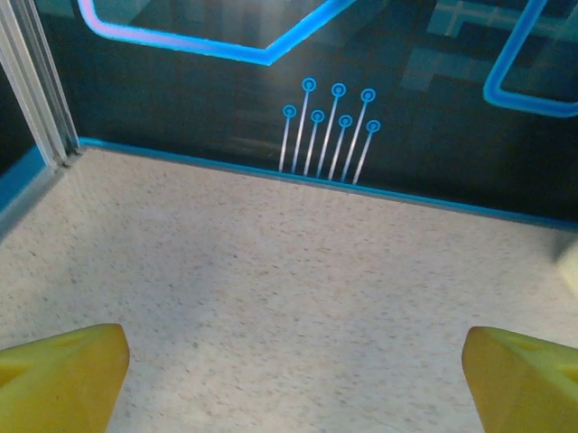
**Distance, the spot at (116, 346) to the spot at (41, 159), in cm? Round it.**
50 centimeters

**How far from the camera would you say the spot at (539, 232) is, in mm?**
482 millimeters

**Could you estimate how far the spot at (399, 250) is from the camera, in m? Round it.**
0.42 meters

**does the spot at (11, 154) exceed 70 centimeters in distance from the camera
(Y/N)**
N

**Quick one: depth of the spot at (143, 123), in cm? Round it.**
48 centimeters

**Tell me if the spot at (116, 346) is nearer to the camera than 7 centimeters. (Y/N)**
N

